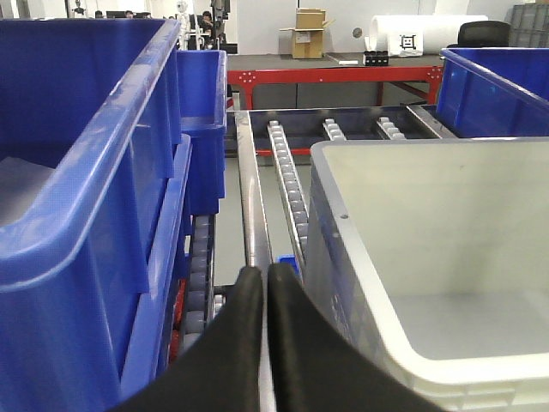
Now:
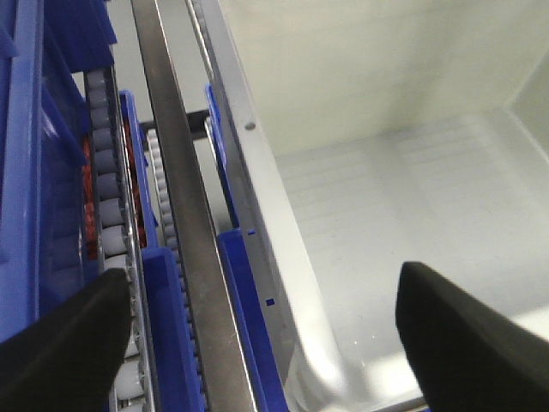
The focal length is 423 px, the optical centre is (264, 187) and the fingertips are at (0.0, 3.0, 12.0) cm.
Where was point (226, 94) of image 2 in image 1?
[327, 198]
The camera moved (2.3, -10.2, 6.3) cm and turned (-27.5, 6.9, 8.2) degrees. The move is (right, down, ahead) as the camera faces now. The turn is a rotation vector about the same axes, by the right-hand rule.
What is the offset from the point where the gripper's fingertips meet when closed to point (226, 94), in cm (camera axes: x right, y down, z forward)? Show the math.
In image 1: (327, 198)
Lens distortion: small
Corrected for the turn = (327, 198) rotated by (27.5, -6.9, -8.2) degrees = (264, -25)
Disparity in y = -25 - 94 = -119 px
Pixels from centre = -25 - 187 = -212 px
Depth = (focal length * move down - pixels from centre * move ahead) / disparity = (423 * (-10.2) - (-212) * 6.3) / (-119) = (-4314.6 - (-1335.6)) / (-119) = -2979 / (-119) = 25.0 cm
Right of the camera = (x - centre x) * depth / focal length = (226 - 264) * 25.0 / 423 = -2.2 cm
Down from the camera = (y - centre y) * depth / focal length = (94 - 187) * 25.0 / 423 = -5.5 cm
Offset = (right, down, depth) - fingertips = (-2.2, -5.5, 25.0) - (0.0, 3.0, 12.0) = (-2.2, -8.5, 13.0) cm
Between the fingers? no
